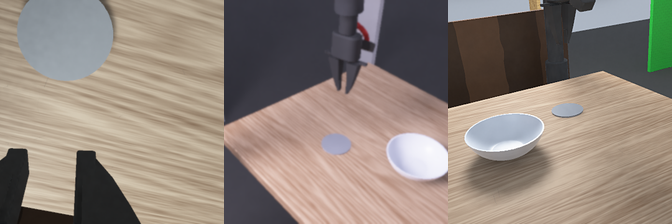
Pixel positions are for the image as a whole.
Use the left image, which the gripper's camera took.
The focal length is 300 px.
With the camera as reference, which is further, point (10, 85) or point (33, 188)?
point (33, 188)

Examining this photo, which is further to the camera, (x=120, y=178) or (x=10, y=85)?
(x=120, y=178)

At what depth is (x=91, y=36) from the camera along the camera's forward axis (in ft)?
0.877

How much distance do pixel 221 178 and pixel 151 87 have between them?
0.518 feet

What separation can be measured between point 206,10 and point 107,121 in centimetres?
14.1

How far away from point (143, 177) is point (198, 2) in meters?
0.203

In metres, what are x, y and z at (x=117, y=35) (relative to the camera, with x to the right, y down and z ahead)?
(0.005, -0.069, 0.274)

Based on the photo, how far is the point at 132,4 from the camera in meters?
0.261

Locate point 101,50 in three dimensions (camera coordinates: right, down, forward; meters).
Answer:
(-0.010, -0.057, 0.275)

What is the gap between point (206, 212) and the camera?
1.328ft

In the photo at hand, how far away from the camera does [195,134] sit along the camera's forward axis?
33.8 centimetres

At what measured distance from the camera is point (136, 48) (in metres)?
0.282

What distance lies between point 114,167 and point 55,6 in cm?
19.1

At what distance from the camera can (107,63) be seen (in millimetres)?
286

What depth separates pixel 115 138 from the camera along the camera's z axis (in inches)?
13.05

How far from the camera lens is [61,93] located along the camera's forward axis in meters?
0.297
